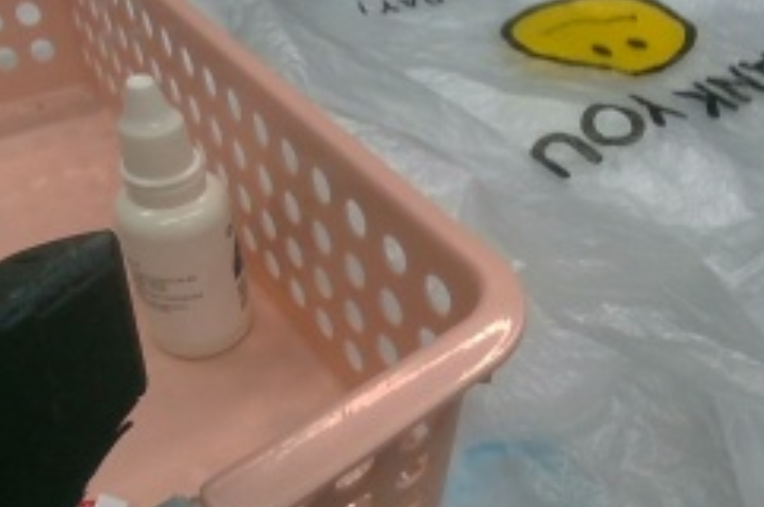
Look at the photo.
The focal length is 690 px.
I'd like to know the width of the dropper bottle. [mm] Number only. 30
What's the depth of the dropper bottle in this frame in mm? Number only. 179
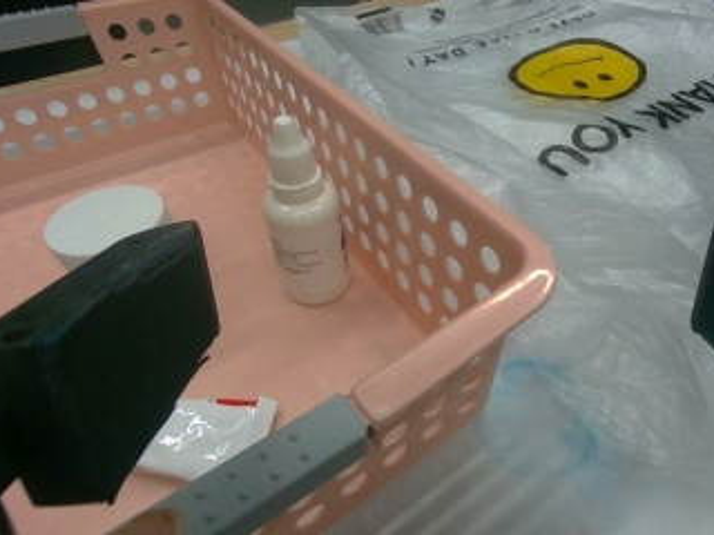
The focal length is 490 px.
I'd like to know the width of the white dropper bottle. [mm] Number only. 27
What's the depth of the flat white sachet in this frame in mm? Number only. 175
